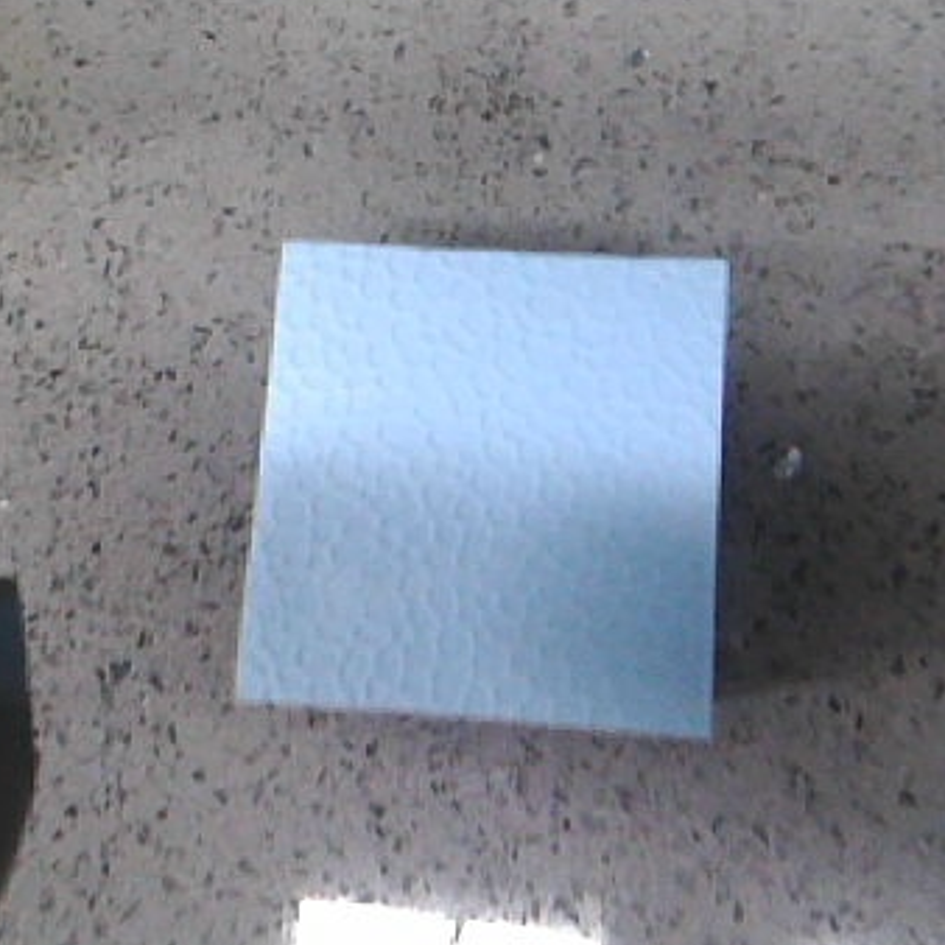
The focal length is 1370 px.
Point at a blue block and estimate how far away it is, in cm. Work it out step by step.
Location: (487, 513)
Edge pixels: (474, 715), (495, 252)
Span in the image = sqrt((495 - 474)^2 + (715 - 252)^2) = 463 px
Real span ≈ 5.9 cm
Distance = focal length * real span / span in the image = 1370 * 5.9 / 463 = 17.5 cm
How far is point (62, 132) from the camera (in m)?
0.26
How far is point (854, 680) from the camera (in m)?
0.22
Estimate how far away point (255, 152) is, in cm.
25.5
